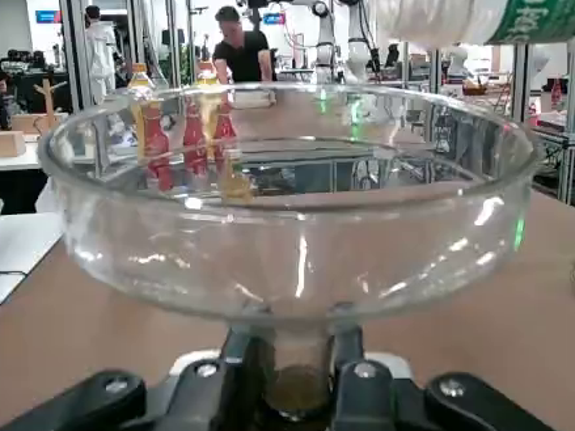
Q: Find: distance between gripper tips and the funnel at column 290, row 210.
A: 7.0 cm away.
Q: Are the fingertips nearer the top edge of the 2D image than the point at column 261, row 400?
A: Yes.
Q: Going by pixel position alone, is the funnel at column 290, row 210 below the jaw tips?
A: No.
